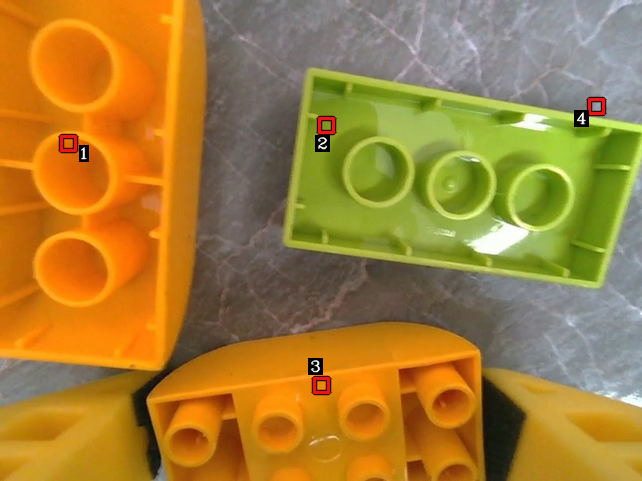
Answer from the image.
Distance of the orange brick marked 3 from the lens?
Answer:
~7.2cm
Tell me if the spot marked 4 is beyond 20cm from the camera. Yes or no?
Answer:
no
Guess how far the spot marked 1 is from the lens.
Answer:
~6.2cm
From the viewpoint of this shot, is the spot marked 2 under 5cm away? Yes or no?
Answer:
no
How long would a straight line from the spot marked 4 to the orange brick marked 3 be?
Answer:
~8.2cm
